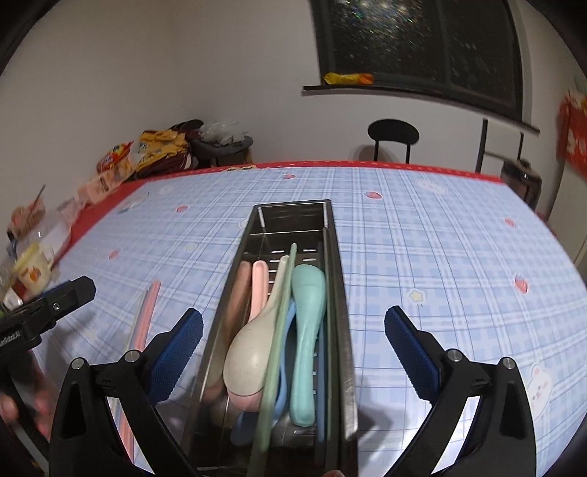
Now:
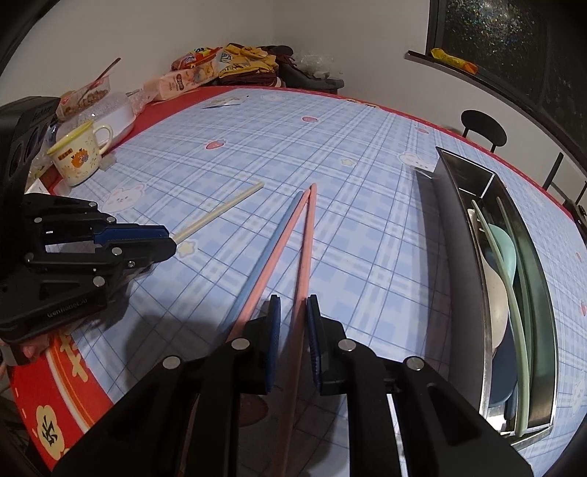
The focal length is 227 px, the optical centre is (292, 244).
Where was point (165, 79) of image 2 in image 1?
[91, 185]
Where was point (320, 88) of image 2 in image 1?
[228, 154]
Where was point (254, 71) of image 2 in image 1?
[164, 158]
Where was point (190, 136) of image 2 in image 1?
[102, 247]
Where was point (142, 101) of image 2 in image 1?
[77, 209]
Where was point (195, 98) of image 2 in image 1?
[115, 200]
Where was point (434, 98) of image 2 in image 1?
[339, 124]
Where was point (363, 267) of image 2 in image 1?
hidden
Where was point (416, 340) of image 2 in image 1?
hidden
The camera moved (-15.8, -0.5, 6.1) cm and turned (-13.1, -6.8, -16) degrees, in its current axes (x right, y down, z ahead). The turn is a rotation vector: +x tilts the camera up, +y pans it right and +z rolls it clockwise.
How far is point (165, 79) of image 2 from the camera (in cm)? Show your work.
In image 1: (91, 185)
Lens distortion: too large to triangulate
Depth: about 48.8 cm
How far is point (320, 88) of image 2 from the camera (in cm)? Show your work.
In image 1: (228, 154)
Lens distortion: too large to triangulate
Depth: about 84.1 cm
